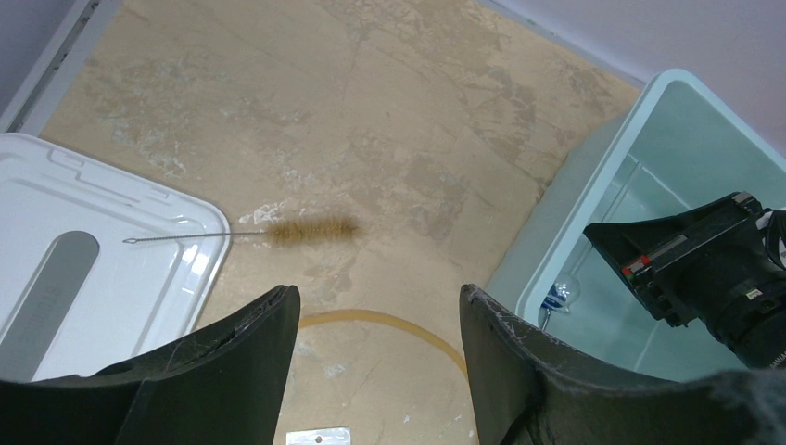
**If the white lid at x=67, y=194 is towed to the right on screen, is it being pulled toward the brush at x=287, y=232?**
Yes

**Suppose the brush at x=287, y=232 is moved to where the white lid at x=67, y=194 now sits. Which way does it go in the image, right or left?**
Left

